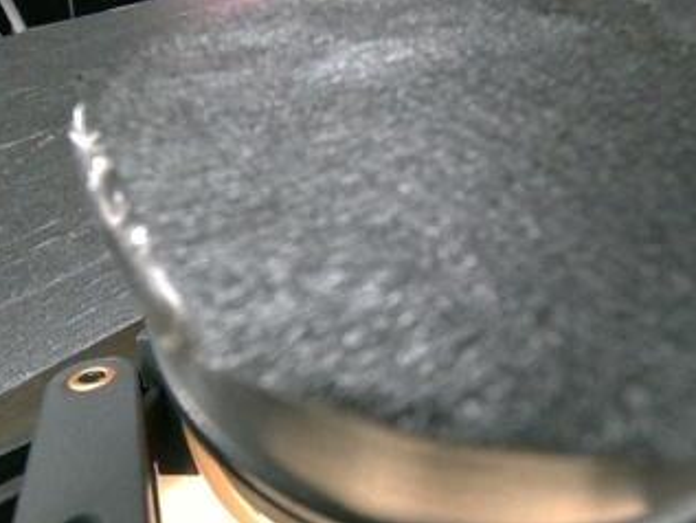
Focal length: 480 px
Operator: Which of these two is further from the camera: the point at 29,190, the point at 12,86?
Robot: the point at 12,86
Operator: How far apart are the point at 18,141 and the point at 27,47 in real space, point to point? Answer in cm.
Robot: 8.3 centimeters
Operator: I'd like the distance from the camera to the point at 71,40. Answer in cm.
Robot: 20.6 centimeters
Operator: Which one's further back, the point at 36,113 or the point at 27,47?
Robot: the point at 27,47
